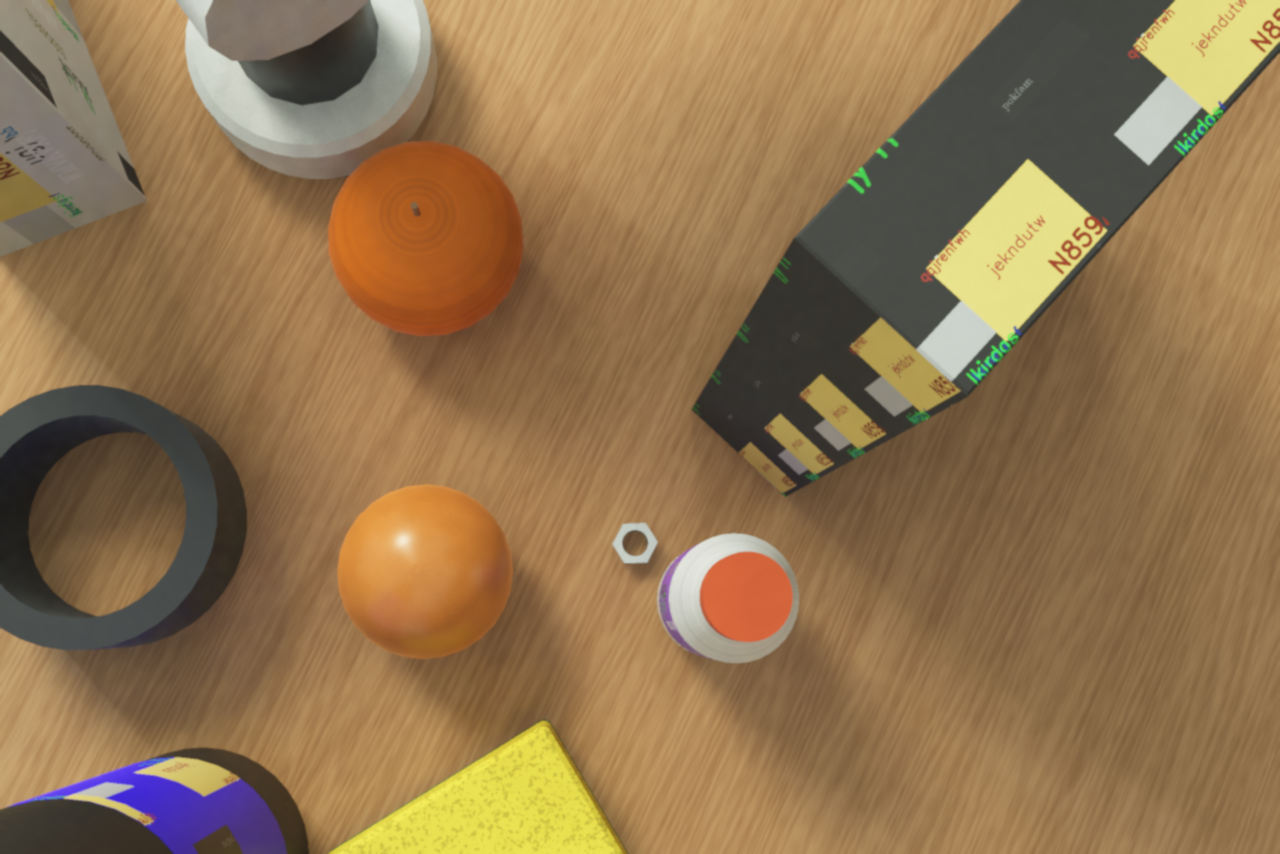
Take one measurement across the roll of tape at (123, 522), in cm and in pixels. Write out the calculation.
Physical size ≈ 9.6 cm
Edge pixels: (123, 389), (123, 647)
Size in the image = 647 - 389 = 258 px
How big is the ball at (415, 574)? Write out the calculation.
Physical size ≈ 6.4 cm
Edge pixels: (342, 599), (507, 544)
Size in the image = √((507 - 342)² + (599 - 544)²) = 174 px
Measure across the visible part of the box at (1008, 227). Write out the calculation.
Physical size ≈ 5.4 cm
Edge pixels: (899, 127), (1070, 283)
Size in the image = √((1070 - 899)² + (283 - 127)²) = 231 px
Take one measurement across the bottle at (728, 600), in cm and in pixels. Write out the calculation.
Physical size ≈ 4.5 cm
Edge pixels: (728, 534), (728, 662)
Size in the image = 662 - 534 = 128 px
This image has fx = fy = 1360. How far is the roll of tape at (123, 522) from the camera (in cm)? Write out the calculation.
Distance from the camera = focal length × physical size / size in the image = 1360 × 9.6 / 258 = 50.6 cm
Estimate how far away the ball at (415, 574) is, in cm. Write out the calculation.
Distance from the camera = focal length × physical size / size in the image = 1360 × 6.4 / 174 = 50.0 cm
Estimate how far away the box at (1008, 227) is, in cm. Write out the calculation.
Distance from the camera = focal length × physical size / size in the image = 1360 × 5.4 / 231 = 31.8 cm
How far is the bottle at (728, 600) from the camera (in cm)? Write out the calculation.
Distance from the camera = focal length × physical size / size in the image = 1360 × 4.5 / 128 = 47.8 cm
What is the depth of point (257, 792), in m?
0.505
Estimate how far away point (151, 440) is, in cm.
55.9
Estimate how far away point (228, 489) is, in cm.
53.2
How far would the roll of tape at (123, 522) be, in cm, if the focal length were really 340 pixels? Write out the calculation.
Distance from the camera = focal length × physical size / size in the image = 340 × 9.6 / 258 = 12.7 cm
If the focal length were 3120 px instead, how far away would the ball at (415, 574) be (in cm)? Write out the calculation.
Distance from the camera = focal length × physical size / size in the image = 3120 × 6.4 / 174 = 114.8 cm
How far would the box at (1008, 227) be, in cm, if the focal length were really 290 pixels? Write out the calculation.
Distance from the camera = focal length × physical size / size in the image = 290 × 5.4 / 231 = 6.8 cm
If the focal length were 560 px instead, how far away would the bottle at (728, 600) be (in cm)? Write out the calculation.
Distance from the camera = focal length × physical size / size in the image = 560 × 4.5 / 128 = 19.7 cm
